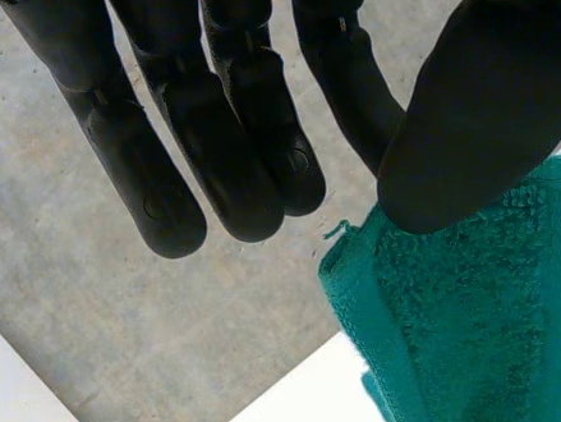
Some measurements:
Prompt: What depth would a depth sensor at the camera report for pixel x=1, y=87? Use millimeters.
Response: 622 mm.

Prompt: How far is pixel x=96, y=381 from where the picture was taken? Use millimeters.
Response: 629 mm.

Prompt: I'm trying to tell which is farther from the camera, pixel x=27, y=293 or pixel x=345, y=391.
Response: Pixel x=27, y=293.

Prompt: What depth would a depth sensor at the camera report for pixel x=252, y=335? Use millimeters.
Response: 640 mm.

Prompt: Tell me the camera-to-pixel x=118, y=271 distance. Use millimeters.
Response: 631 mm.

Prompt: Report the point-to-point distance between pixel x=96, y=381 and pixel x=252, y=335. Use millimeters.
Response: 203 mm.

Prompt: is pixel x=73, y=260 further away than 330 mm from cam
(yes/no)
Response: Yes.

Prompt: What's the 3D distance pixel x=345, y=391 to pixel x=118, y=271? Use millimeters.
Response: 328 mm.

